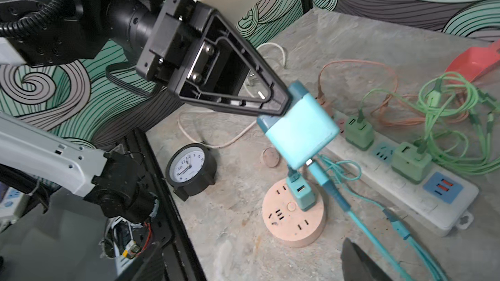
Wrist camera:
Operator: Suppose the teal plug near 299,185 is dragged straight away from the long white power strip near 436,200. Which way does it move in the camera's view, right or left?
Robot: left
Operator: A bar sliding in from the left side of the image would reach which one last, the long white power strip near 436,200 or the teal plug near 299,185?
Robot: the long white power strip
